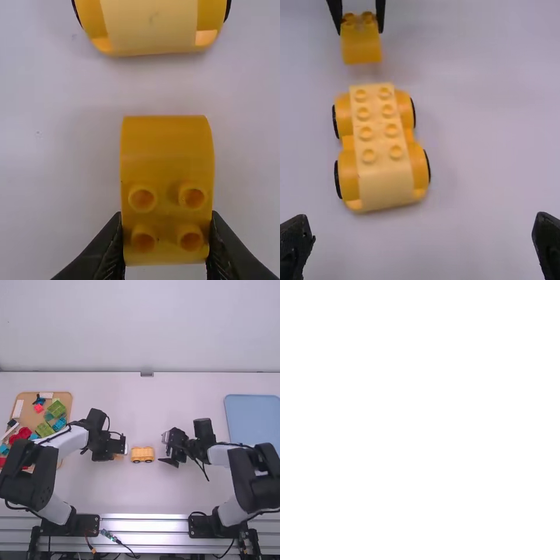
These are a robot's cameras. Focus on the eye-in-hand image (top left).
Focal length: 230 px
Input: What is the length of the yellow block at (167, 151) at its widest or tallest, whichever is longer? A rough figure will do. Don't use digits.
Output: Five centimetres.
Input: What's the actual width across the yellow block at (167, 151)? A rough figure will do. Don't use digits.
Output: Three centimetres.
